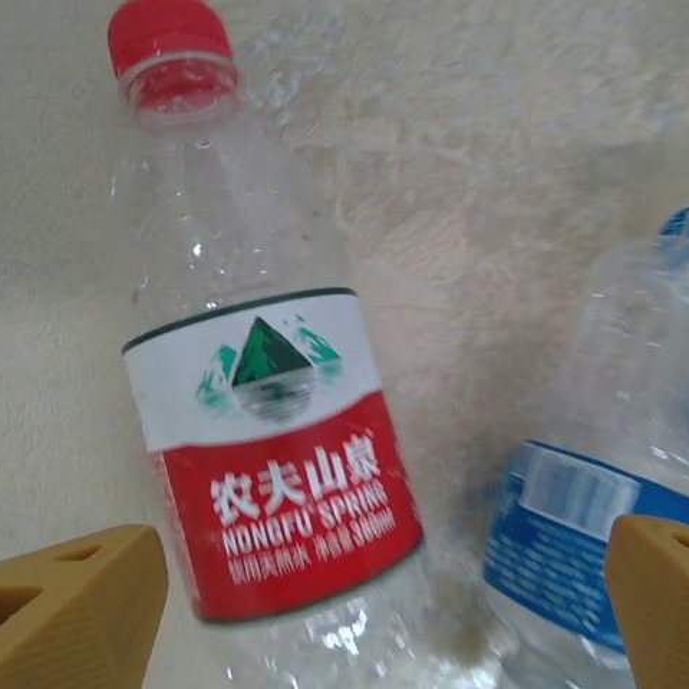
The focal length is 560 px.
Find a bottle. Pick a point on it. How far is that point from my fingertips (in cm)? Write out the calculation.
Where the fingertips would meet: at (380, 544), depth ≈ 9.4 cm
Bottle: at (297, 534), depth ≈ 11.8 cm
Forward = object depth - fingertip depth = 11.8 - 9.4 = 2.4 cm
Right of the fingertips ≈ -1.7 cm
Down from the fingertips ≈ 0.7 cm
Straight-line distance = sqrt(forward^2 + right^2 + down^2) = sqrt(2.4^2 + (-1.7)^2 + 0.7^2) = 3.0 cm
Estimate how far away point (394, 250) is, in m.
0.196
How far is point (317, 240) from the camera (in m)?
0.136
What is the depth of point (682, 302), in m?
0.180
